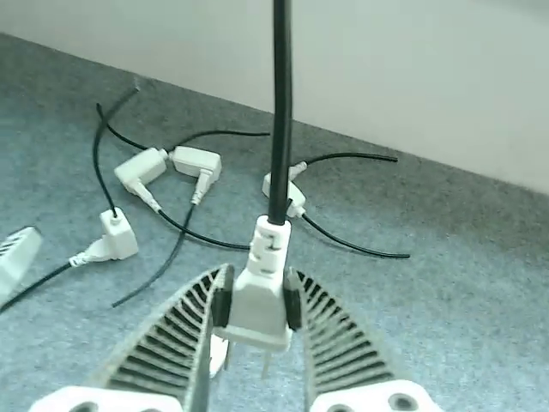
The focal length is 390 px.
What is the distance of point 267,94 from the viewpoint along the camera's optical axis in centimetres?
48.3

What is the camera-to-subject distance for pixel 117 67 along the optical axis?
510 mm

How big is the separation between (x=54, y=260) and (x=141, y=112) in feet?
0.671

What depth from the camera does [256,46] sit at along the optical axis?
16.85 inches

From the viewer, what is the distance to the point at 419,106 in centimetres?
44.0

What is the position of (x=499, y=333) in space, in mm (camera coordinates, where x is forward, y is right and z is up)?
(414, 229, -135)

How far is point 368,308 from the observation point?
40.5 centimetres

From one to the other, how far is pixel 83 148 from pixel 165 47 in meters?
0.152

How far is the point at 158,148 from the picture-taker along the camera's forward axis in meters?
0.460

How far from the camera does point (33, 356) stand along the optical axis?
1.103 feet

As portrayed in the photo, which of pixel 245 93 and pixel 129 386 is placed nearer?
pixel 129 386

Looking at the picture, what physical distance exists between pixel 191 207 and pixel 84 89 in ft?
0.711

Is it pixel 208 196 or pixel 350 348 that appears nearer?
pixel 350 348

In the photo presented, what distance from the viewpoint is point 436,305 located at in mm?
419

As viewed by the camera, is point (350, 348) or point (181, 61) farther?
point (181, 61)

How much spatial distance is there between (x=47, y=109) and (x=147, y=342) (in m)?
0.473

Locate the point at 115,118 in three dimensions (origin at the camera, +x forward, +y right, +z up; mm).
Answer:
(472, -206, 106)
